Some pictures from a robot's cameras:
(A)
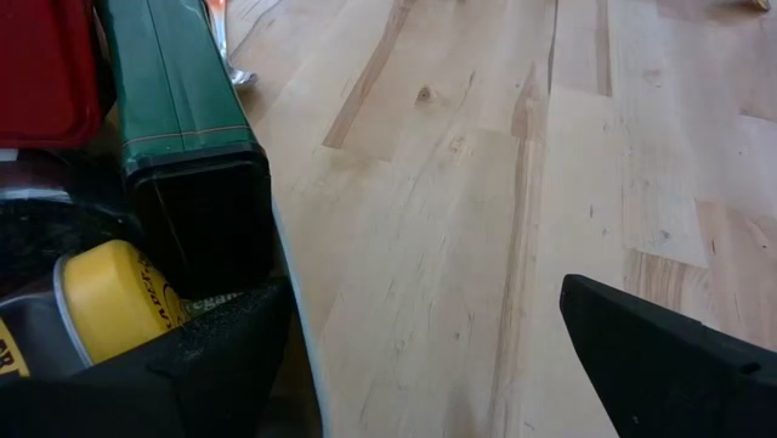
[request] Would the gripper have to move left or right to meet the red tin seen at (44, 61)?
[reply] left
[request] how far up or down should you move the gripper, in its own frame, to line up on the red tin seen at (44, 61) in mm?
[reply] up: 59
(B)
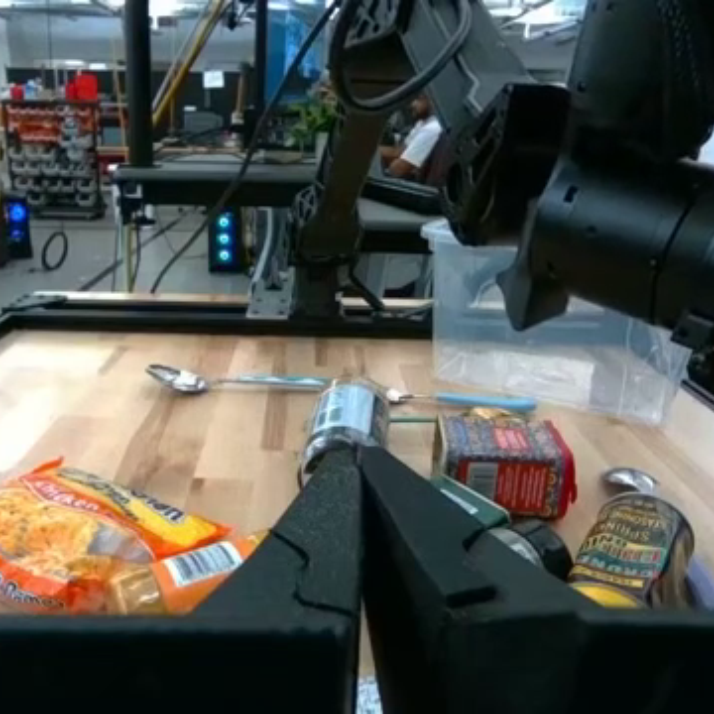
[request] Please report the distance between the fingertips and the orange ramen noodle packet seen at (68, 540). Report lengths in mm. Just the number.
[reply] 260
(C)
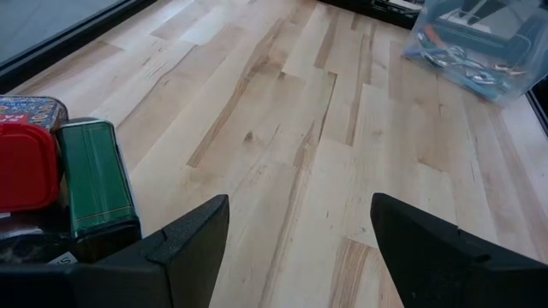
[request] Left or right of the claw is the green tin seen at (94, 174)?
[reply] left
